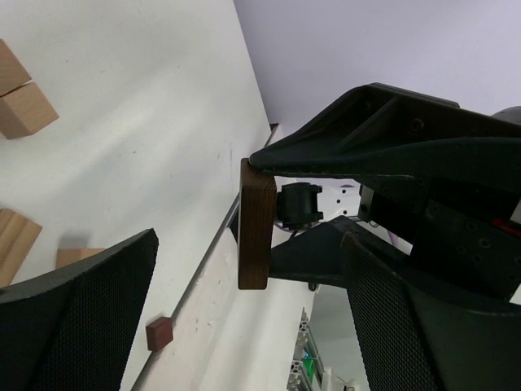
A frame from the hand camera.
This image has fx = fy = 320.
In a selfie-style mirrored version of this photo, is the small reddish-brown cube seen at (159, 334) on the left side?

No

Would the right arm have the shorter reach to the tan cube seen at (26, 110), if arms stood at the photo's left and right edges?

No

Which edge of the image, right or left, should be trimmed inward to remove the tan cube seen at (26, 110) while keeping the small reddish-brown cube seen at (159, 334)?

Left

